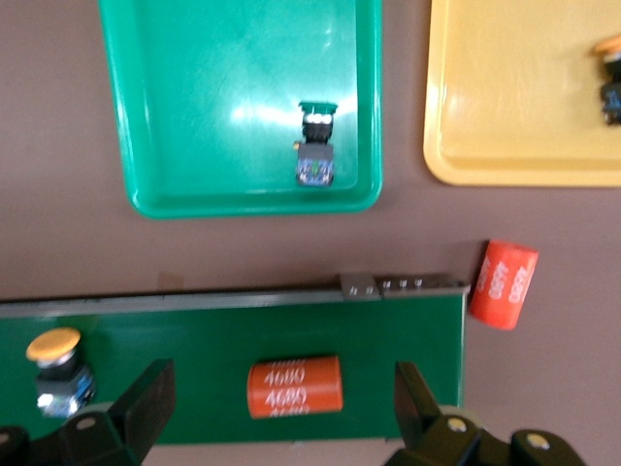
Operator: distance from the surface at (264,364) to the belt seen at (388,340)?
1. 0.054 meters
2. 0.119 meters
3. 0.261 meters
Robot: 2. 0.119 meters
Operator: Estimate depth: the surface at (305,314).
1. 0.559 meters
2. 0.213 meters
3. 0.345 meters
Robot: 3. 0.345 meters
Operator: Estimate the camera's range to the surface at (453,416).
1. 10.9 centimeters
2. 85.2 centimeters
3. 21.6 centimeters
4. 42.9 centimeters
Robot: 1. 10.9 centimeters
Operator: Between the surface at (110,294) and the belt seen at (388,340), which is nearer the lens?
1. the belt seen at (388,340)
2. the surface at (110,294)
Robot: 1. the belt seen at (388,340)
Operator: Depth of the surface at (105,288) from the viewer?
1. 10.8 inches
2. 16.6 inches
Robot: 2. 16.6 inches
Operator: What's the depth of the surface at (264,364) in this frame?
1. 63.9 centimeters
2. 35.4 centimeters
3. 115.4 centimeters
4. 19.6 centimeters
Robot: 2. 35.4 centimeters
